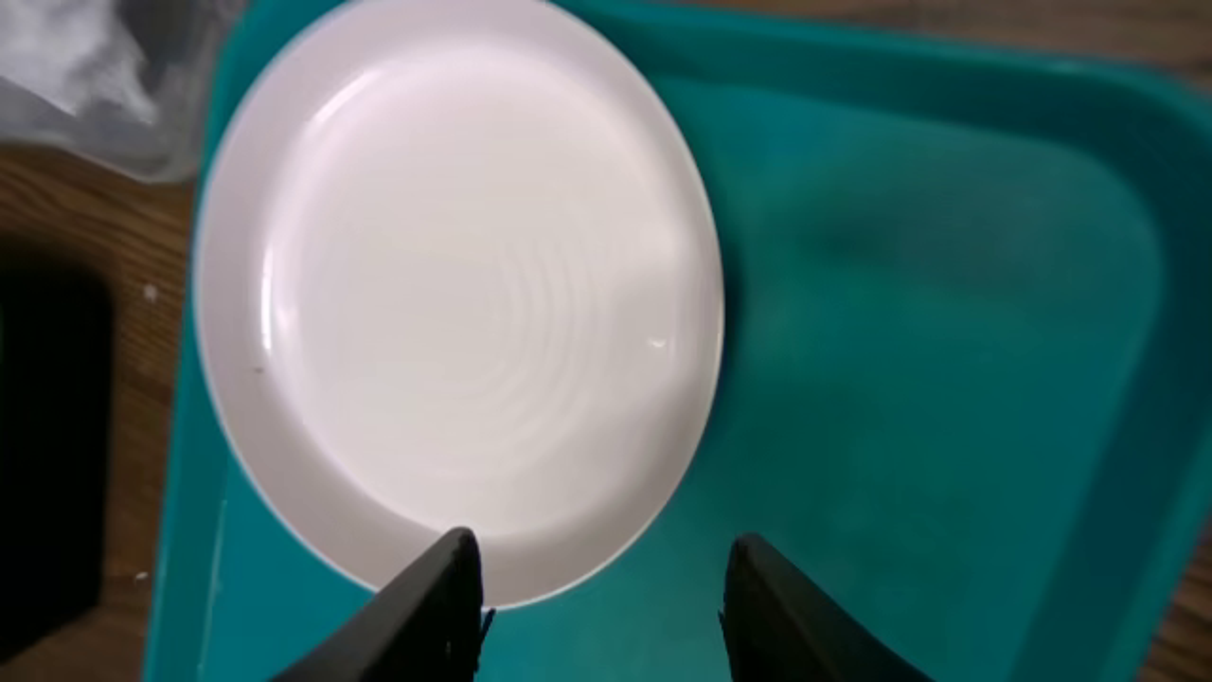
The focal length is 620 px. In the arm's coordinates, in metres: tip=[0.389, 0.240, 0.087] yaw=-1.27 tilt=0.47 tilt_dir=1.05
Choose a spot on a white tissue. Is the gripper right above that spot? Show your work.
White tissue: pixel (69, 50)
Where the gripper would land: (691, 446)
Error right in the image ~ -0.222 m
Error up in the image ~ 0.124 m
Image right, in the arm's axes = (cos(yaw), sin(yaw)) = (cos(-1.27), sin(-1.27)) = (0.296, -0.955)
Image up, in the arm's axes = (-sin(yaw), cos(yaw)) = (0.955, 0.296)
Move = error right * image right + error up * image up = -0.222 * (0.296, -0.955) + 0.124 * (0.955, 0.296) = (0.053, 0.249) m
Goal = tip + move = (0.389, 0.240) + (0.053, 0.249) = (0.442, 0.489) m
Length of the move = sqrt(0.053**2 + 0.249**2) = 0.255 m
Lined up (within 0.02 m)? 0.255 >= 0.02, so no
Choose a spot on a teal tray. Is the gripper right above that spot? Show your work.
Teal tray: pixel (957, 444)
Where the gripper would land: (691, 446)
Error right in the image ~ 0.065 m
Error up in the image ~ 0.002 m
Image right, in the arm's axes = (cos(yaw), sin(yaw)) = (cos(-1.27), sin(-1.27)) = (0.296, -0.955)
Image up, in the arm's axes = (-sin(yaw), cos(yaw)) = (0.955, 0.296)
Move = error right * image right + error up * image up = 0.065 * (0.296, -0.955) + 0.002 * (0.955, 0.296) = (0.021, -0.061) m
Goal = tip + move = (0.389, 0.240) + (0.021, -0.061) = (0.410, 0.179) m
Length of the move = sqrt(0.021**2 + (-0.061)**2) = 0.065 m
Lined up (within 0.02 m)? 0.065 >= 0.02, so no
